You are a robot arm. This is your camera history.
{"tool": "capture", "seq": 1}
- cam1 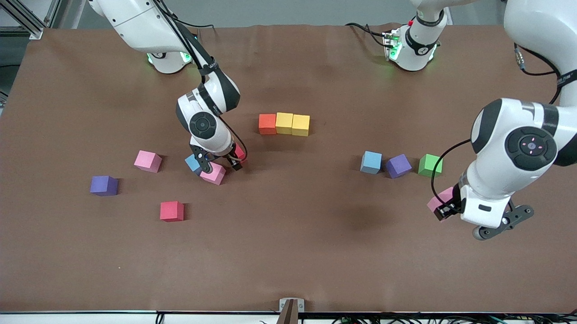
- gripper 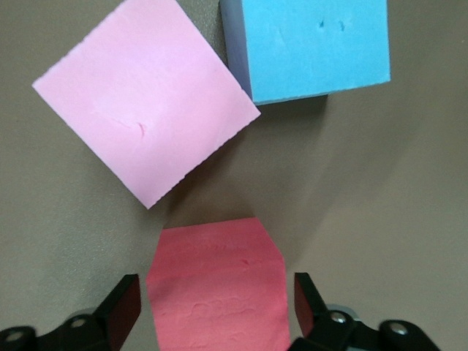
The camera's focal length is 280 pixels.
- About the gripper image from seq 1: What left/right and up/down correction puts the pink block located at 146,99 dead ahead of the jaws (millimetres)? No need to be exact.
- 23mm to the left, 95mm up
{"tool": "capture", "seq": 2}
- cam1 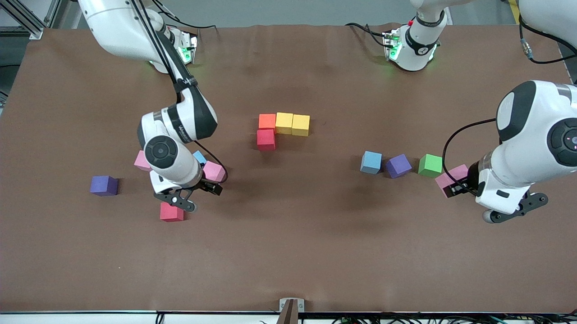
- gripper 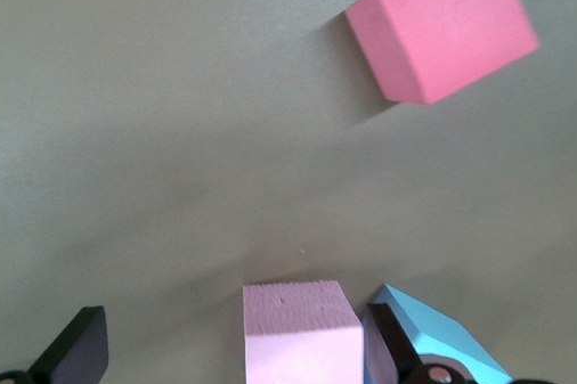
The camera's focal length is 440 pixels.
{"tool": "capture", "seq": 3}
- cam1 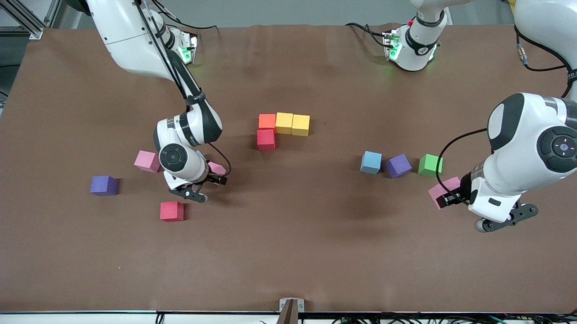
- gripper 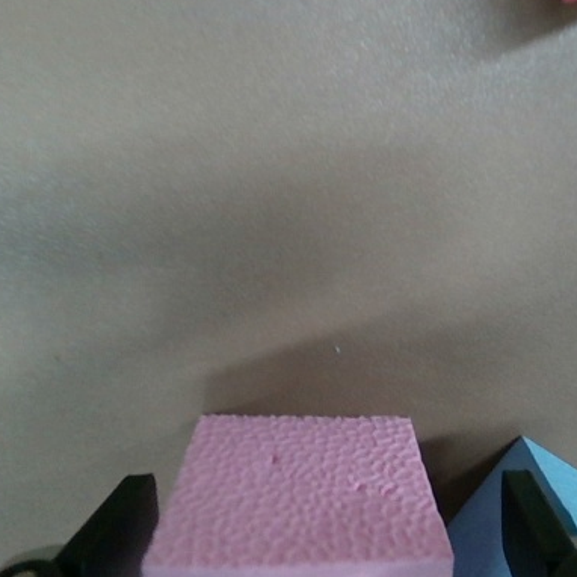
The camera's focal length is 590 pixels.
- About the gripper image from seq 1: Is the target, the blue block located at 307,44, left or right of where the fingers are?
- right
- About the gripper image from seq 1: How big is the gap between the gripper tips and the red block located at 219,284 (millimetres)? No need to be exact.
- approximately 41mm
